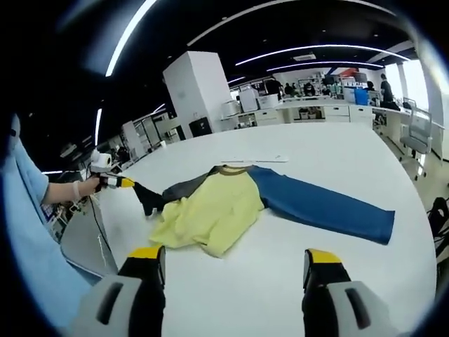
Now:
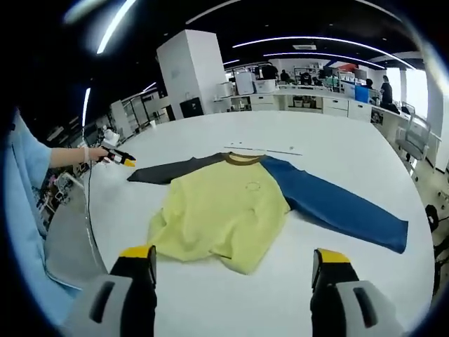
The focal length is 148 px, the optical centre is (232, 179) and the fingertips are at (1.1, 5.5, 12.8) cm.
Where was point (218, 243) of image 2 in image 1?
[201, 234]
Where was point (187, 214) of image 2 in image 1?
[182, 214]
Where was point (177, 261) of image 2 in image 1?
[168, 248]
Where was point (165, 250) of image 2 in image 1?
[162, 240]
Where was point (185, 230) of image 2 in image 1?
[178, 225]
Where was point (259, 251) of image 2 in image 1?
[230, 240]
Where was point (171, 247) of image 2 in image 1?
[166, 238]
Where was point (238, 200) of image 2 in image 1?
[223, 202]
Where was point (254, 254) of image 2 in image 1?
[226, 242]
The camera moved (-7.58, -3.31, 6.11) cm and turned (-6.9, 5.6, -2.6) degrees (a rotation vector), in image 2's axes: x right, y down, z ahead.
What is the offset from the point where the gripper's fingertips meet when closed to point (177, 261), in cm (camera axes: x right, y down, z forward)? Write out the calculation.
Same point in image 1: (168, 248)
Lens distortion: noticeable, but triangulation still works here
Without the rotation = (168, 248) rotated by (6.9, -5.6, 2.6) degrees = (151, 227)
Disparity in y = 227 - 261 = -34 px
Pixels from centre = 227 - 179 = 48 px
Depth = (focal length × move down - pixels from centre × move ahead) / disparity = (148 × (-3.31) - 48 × 6.11) / (-34) = (-489.88 - 293.28) / (-34) = -783.16 / (-34) = 23.0 cm
Right of the camera ≈ -10.2 cm
Down from the camera ≈ 15.2 cm
From the fingertips = (right, down, depth) - fingertips = (-10.2, 15.2, 23.0) - (1.1, 5.5, 12.8) = (-11.3, 9.7, 10.2) cm
Between the fingers? no
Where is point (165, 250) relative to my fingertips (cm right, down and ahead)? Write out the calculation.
Same point in image 1: (162, 240)
Lens distortion: noticeable, but triangulation still works here
Without the rotation = (162, 240) rotated by (6.9, -5.6, 2.6) degrees = (144, 219)
Disparity in y = 219 - 250 = -31 px
Pixels from centre = 219 - 179 = 40 px
Depth = (focal length × move down - pixels from centre × move ahead) / disparity = (148 × (-3.31) - 40 × 6.11) / (-31) = (-489.88 - 244.4) / (-31) = -734.28 / (-31) = 23.7 cm
Right of the camera ≈ -12.6 cm
Down from the camera ≈ 13.4 cm
From the fingertips = (right, down, depth) - fingertips = (-12.6, 13.4, 23.7) - (1.1, 5.5, 12.8) = (-13.7, 7.9, 10.9) cm
Between the fingers? no
